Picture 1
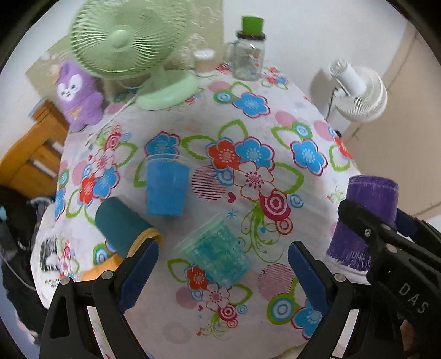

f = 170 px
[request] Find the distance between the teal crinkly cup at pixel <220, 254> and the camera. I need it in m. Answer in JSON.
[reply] {"answer_m": 0.182}
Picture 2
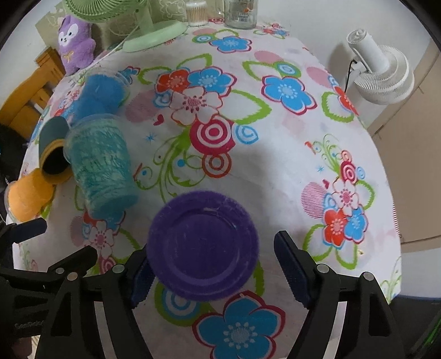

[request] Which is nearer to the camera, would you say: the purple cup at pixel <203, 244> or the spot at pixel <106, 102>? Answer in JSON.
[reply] {"answer": "purple cup at pixel <203, 244>"}
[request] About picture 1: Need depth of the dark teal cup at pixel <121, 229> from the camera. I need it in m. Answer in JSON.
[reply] {"answer_m": 0.198}
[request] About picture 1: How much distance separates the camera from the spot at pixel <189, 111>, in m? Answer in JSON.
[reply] {"answer_m": 0.341}
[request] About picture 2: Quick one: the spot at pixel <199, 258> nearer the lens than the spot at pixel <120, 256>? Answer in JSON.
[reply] {"answer": true}
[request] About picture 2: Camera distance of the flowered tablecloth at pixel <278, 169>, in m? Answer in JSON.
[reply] {"answer_m": 0.167}
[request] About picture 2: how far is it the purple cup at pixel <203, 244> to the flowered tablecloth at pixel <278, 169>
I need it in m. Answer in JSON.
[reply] {"answer_m": 0.121}
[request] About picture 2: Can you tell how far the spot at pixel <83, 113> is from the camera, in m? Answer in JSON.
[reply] {"answer_m": 0.152}
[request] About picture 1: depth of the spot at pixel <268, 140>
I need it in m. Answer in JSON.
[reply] {"answer_m": 0.310}
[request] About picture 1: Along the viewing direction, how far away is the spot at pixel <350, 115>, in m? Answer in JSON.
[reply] {"answer_m": 0.497}
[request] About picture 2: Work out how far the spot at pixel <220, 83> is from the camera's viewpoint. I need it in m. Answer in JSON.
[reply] {"answer_m": 0.217}
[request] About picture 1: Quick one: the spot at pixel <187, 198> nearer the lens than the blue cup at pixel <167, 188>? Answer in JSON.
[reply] {"answer": false}
